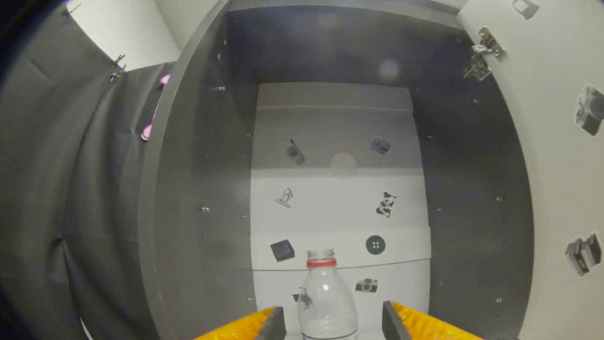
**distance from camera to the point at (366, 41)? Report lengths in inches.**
14.0 inches

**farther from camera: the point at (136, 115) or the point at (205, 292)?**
the point at (136, 115)

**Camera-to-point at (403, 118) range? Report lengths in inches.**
20.6 inches

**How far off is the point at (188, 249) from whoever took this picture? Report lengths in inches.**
7.6 inches

